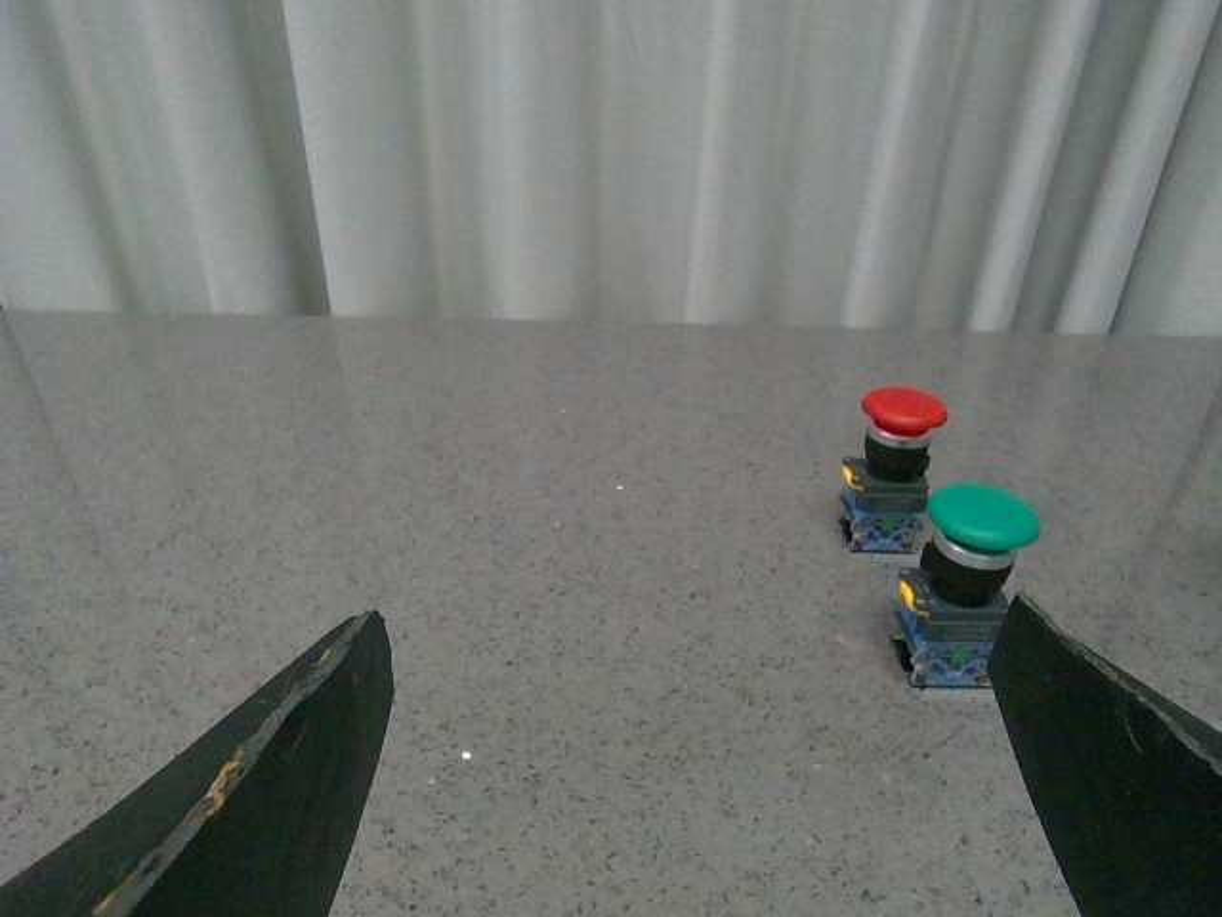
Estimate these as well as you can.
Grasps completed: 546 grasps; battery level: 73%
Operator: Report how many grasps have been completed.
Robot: 546 grasps
Operator: The green-capped switch located at <982, 516> to the red-capped switch located at <904, 409>, how far?
Robot: Approx. 3.7 inches.
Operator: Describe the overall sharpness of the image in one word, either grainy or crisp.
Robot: Grainy
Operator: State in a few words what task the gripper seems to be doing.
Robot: Approaching items on a table
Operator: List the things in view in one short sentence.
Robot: Two push-button switches, one red and one green, stand on a speckled grey surface between dark gripper fingers, with a pale curtain behind.
Operator: Grasp planning: width of the red-capped switch located at <904, 409>?
Robot: Approx. 1.4 inches.
